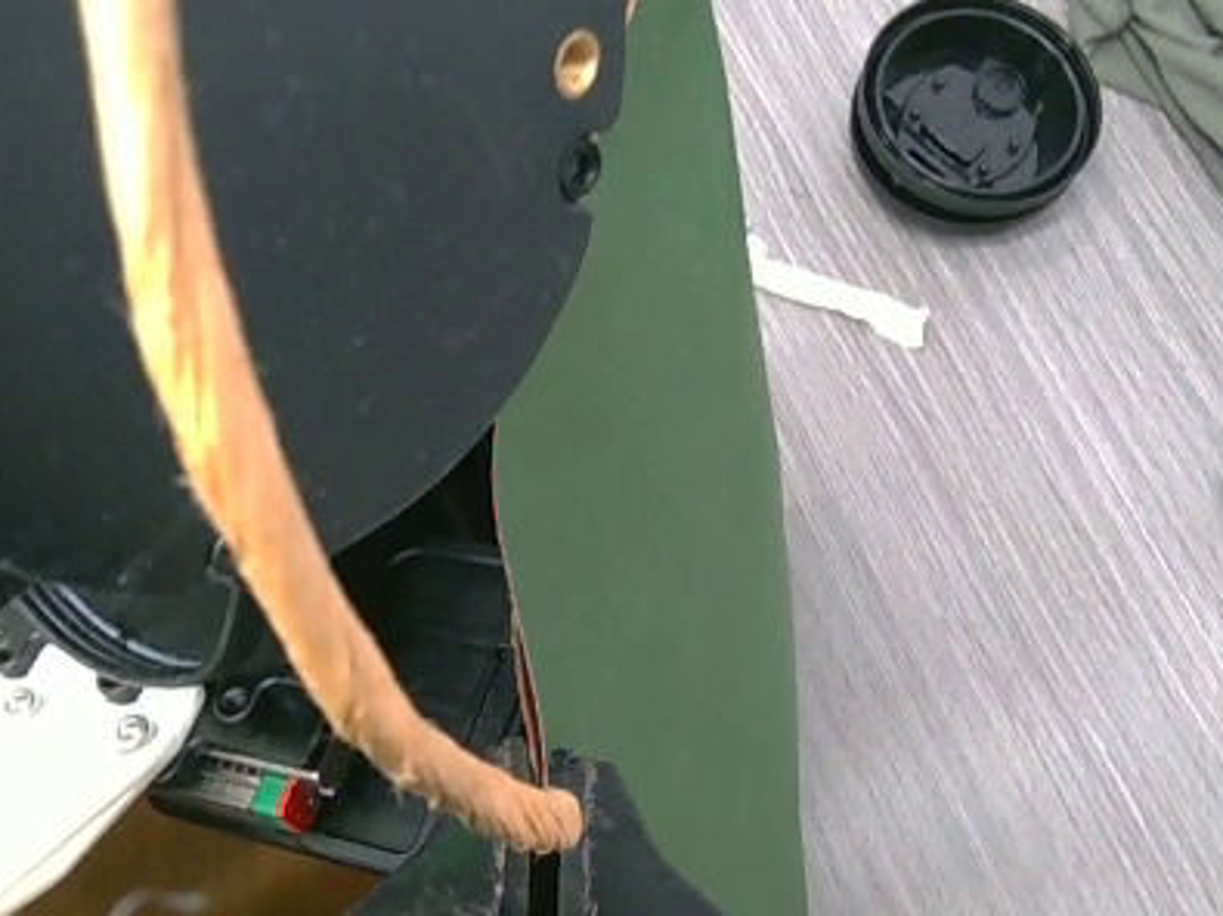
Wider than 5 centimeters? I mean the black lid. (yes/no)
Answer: yes
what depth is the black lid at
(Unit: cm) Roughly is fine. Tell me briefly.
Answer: The black lid sits about 46 centimeters away.
